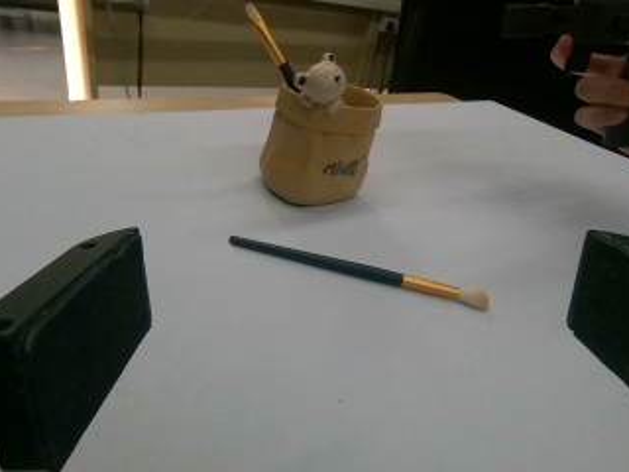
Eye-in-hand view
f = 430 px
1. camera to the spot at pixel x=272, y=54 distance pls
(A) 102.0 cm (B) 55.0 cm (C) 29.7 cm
C
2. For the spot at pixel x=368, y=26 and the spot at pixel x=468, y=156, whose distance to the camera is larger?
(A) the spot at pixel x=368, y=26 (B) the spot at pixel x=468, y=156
A
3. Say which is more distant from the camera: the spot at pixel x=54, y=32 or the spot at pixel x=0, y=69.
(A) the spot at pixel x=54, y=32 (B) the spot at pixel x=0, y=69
A
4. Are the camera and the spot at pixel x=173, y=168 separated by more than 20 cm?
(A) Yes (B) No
A
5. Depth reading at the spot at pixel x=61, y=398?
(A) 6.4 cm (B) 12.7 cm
A
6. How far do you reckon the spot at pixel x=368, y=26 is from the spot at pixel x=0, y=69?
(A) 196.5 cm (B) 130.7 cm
A
